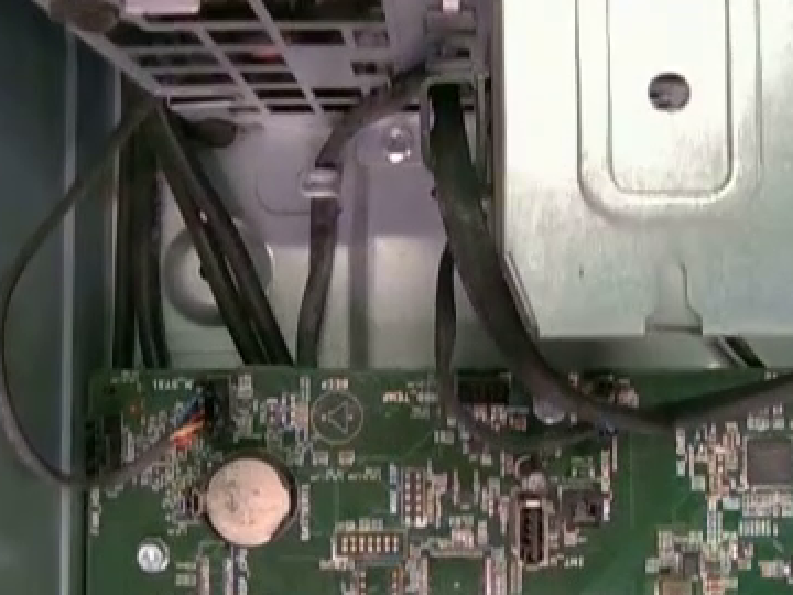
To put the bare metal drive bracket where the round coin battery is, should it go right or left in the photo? left
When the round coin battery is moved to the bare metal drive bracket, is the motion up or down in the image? up
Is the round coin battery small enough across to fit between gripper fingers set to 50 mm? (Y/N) Y
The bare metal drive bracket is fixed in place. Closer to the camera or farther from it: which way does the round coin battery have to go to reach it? closer
